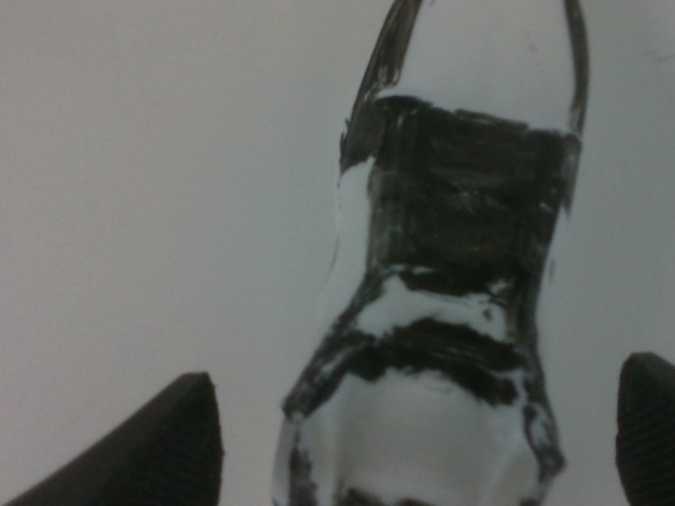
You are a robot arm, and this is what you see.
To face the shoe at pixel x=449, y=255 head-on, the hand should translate 0.5 cm right and 2.4 cm up.
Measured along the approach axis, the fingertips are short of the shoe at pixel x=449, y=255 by 1.7 cm.
